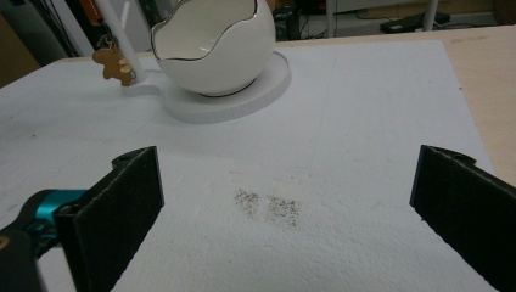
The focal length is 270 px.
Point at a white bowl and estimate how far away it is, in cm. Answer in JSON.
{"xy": [217, 26], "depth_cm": 33.2}
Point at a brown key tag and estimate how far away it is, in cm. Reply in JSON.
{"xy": [118, 71], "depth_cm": 36.5}
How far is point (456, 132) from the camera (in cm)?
20.9
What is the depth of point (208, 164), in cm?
23.7
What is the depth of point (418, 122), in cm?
22.6
